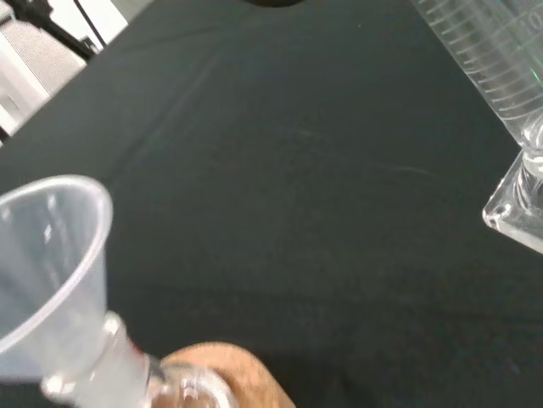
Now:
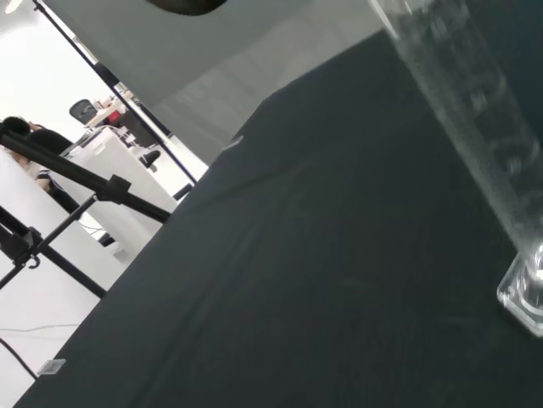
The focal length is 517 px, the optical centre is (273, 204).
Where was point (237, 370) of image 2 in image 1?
[189, 193]
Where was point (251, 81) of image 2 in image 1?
out of view
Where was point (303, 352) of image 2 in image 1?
[258, 182]
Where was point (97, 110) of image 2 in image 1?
out of view
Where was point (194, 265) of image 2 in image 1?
[132, 102]
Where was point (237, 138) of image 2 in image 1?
out of view
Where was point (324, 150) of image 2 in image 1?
[279, 9]
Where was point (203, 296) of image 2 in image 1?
[145, 130]
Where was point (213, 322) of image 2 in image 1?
[159, 154]
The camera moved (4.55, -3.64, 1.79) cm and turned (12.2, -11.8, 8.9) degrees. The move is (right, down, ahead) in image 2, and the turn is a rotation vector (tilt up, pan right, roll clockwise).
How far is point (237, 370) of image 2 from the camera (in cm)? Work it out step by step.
Same point in image 1: (189, 193)
Lens distortion: small
Without the rotation = (189, 193) rotated by (-12.2, 11.8, -8.9) degrees = (304, 309)
Disparity in x = 304 − 237 = 67 px
Pixels from centre = 304 − 273 = 31 px
Depth = (focal length × move right − pixels from centre × move ahead) / disparity = (517 × 4.55 − 31 × 1.79) / 67 = (2352.35 − 55.49) / 67 = 2296.86 / 67 = 34.3 cm
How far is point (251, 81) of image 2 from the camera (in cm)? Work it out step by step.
Same point in image 1: out of view, so can't triangulate
Depth by eye ≈ 145.5 cm
